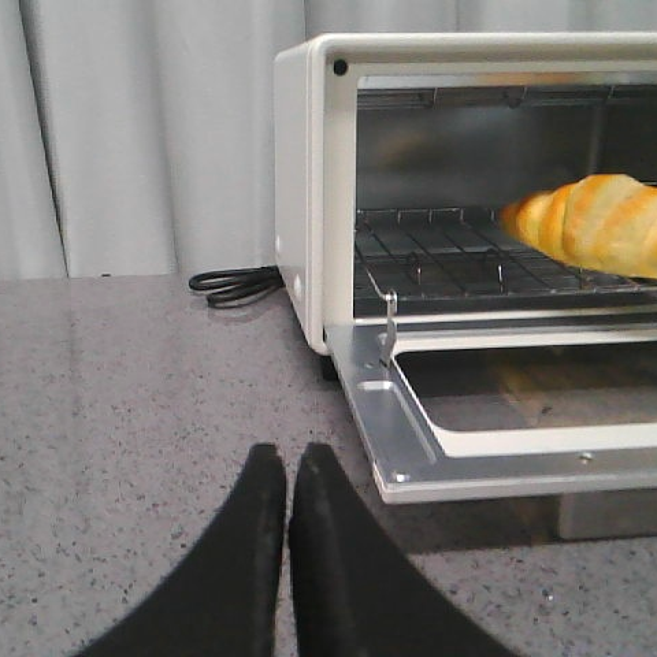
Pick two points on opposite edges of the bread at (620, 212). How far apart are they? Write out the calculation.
Real size: about 5.5 cm
Opposite edges: (609, 273), (627, 177)
Apparent size = sqrt((627 - 609)^2 + (273 - 177)^2) = 98 px
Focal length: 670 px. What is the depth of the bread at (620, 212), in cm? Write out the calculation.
Depth = focal length * real size / apparent size = 670 * 5.5 / 98 = 37.6 cm
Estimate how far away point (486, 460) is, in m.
0.267
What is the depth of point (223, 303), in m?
0.575
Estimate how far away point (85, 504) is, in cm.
30.4
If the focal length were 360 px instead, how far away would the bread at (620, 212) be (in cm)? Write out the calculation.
Depth = focal length * real size / apparent size = 360 * 5.5 / 98 = 20.2 cm
